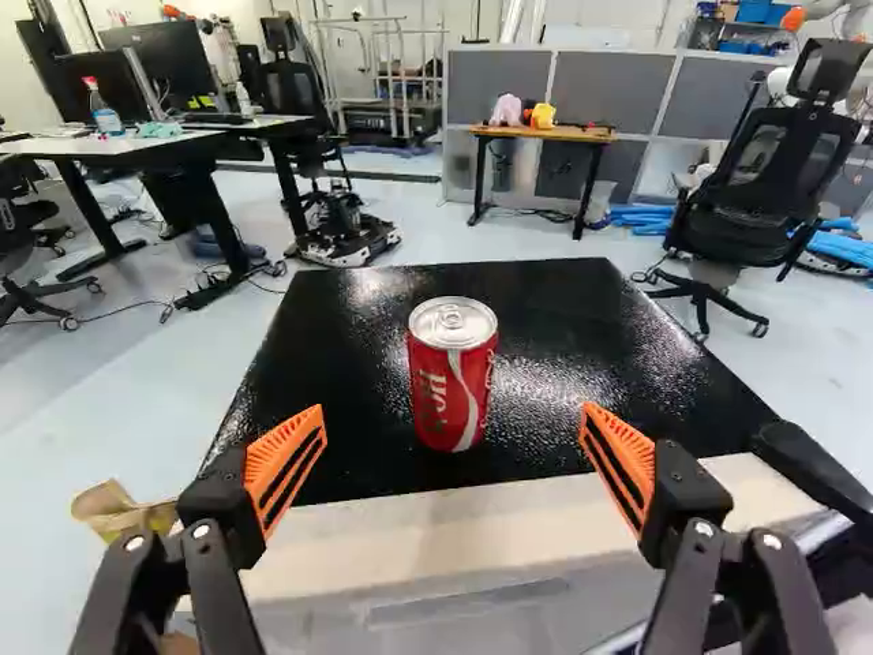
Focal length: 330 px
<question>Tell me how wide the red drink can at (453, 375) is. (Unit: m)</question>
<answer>0.052 m</answer>
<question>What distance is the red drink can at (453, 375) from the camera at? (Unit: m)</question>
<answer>0.195 m</answer>
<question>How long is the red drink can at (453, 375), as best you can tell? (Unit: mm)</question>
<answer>115 mm</answer>
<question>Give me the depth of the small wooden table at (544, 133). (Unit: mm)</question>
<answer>2204 mm</answer>
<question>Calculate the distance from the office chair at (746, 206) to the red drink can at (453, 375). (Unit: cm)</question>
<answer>183.9 cm</answer>
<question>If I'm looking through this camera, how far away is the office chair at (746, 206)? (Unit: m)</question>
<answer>1.377 m</answer>
